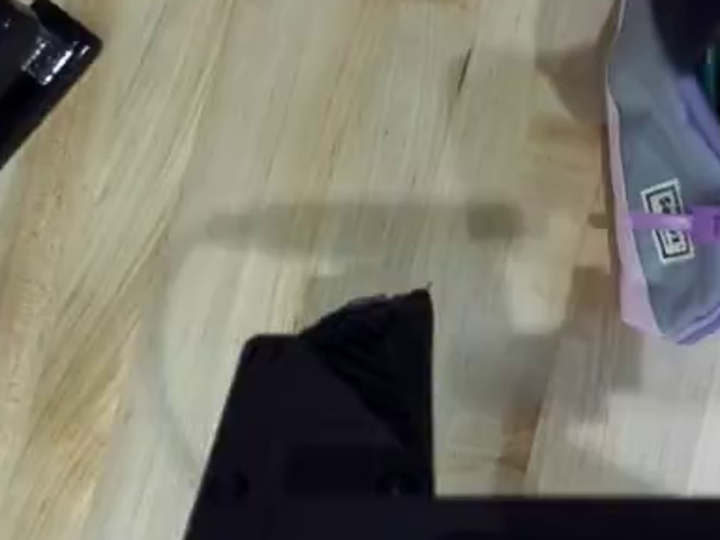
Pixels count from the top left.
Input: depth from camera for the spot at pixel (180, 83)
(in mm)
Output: approximately 399 millimetres
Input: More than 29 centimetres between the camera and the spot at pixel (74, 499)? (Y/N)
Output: Y
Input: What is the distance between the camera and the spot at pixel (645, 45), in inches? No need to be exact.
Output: approximately 13 inches
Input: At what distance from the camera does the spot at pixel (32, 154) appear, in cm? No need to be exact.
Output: approximately 40 centimetres
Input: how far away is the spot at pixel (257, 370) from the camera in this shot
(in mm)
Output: approximately 156 millimetres
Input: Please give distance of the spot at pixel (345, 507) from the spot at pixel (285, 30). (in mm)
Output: approximately 335 millimetres
